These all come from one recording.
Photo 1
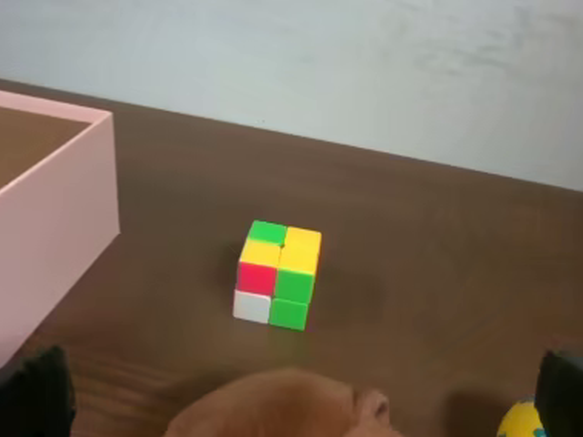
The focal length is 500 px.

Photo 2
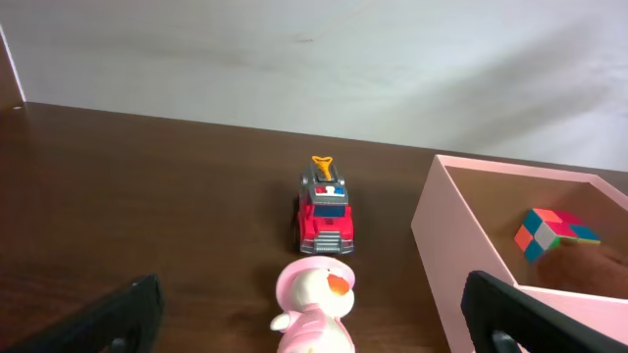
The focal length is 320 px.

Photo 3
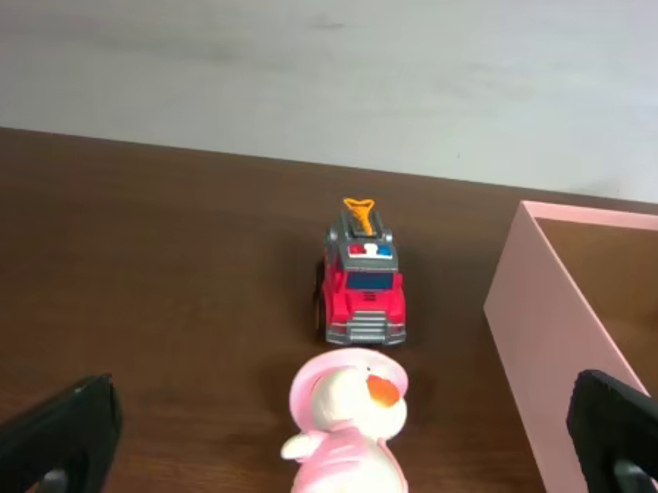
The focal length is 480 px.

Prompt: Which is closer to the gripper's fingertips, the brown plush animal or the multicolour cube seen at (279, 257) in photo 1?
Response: the brown plush animal

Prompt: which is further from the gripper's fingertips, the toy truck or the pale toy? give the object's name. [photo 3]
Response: the toy truck

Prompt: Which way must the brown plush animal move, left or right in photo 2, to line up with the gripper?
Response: left

